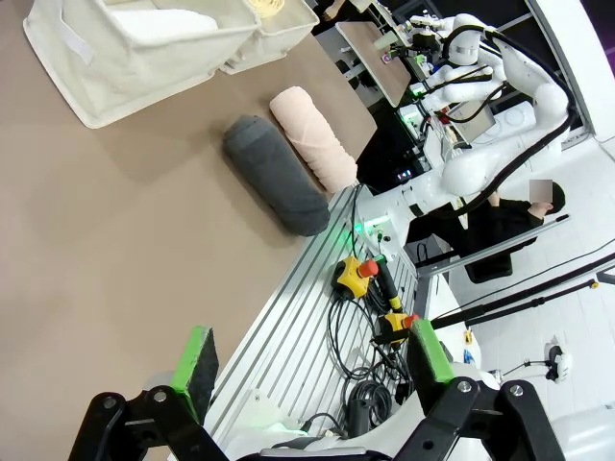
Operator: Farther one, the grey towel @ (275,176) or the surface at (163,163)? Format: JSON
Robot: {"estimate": "grey towel @ (275,176)"}
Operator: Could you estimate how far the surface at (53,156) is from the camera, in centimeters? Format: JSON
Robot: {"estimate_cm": 29.4}
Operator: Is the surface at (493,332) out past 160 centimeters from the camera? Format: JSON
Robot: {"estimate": true}
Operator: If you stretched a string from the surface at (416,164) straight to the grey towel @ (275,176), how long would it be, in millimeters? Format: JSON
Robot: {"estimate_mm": 1838}
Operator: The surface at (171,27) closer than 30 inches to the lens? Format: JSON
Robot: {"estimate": true}
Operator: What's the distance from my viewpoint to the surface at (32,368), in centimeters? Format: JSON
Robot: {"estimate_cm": 21.6}
